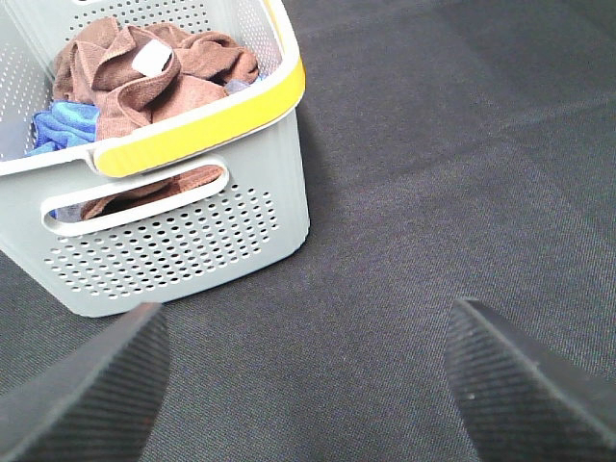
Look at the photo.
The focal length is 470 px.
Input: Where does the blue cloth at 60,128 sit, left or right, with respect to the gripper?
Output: Hmm, left.
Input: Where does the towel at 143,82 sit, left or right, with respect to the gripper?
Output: Hmm, left.
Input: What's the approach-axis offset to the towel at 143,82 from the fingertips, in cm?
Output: It's 35.0 cm.
